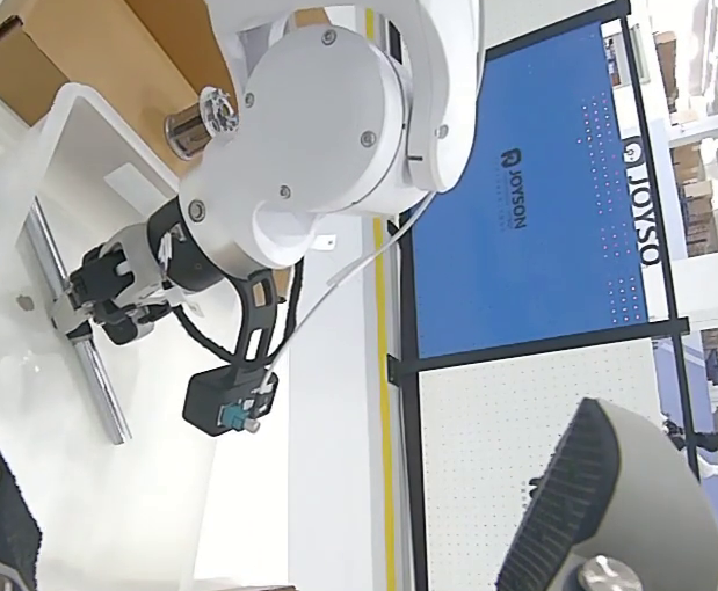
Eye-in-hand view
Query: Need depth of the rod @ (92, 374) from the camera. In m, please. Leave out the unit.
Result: 0.40
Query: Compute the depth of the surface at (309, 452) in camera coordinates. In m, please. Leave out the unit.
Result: 1.55
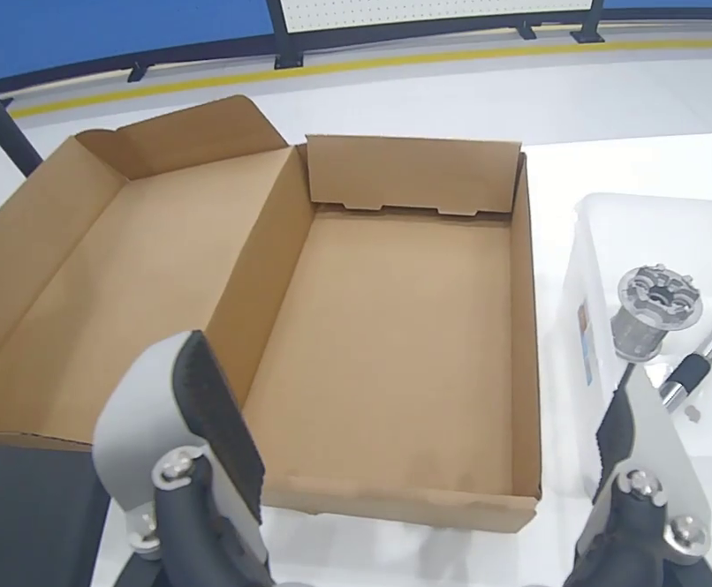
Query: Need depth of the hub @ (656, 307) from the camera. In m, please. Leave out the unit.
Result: 0.27
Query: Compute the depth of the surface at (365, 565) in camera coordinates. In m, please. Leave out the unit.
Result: 0.24
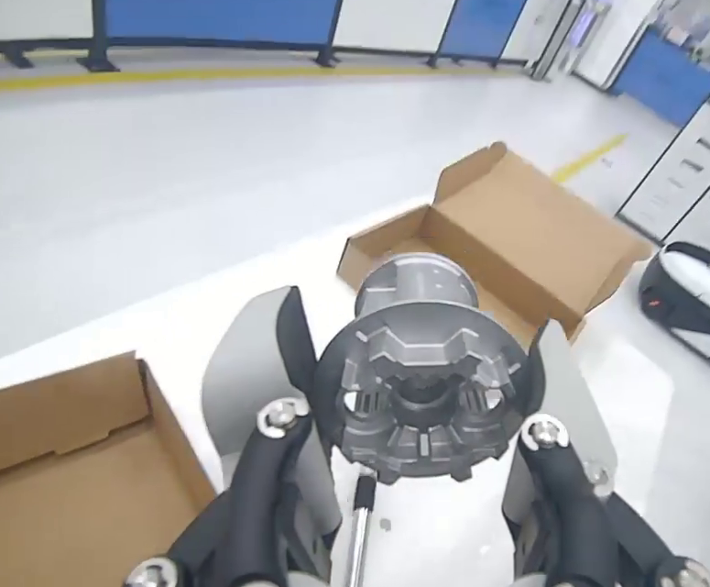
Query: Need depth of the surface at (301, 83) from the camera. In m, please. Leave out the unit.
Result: 2.49
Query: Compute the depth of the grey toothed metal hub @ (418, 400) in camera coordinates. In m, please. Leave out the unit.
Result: 0.12
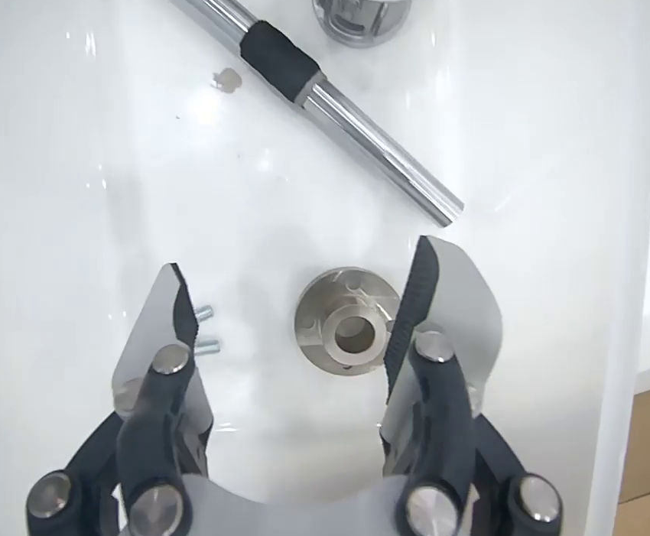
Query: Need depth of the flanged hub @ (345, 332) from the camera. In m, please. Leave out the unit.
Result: 0.20
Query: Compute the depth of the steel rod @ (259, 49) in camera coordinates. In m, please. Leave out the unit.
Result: 0.15
